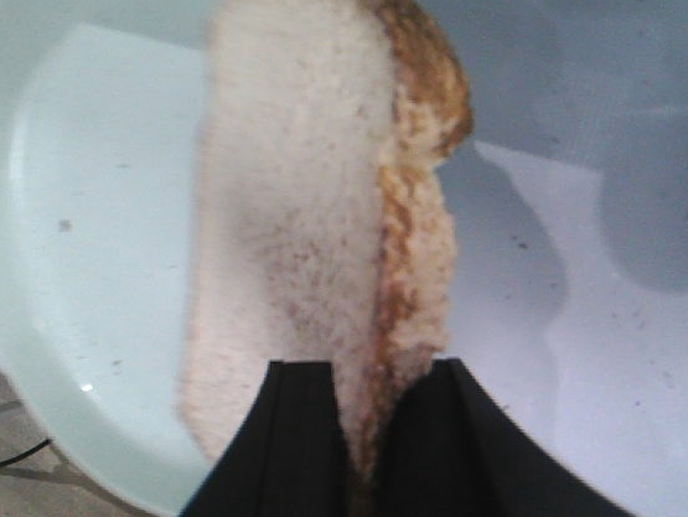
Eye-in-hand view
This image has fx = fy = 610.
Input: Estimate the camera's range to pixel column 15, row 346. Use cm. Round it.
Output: 24 cm
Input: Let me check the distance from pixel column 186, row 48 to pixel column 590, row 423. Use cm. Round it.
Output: 16 cm
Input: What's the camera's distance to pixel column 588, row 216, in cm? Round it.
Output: 15 cm
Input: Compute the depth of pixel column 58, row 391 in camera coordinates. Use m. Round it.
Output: 0.24 m
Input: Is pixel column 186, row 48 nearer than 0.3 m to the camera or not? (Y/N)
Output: Y
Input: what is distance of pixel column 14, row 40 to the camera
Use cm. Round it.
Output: 21 cm
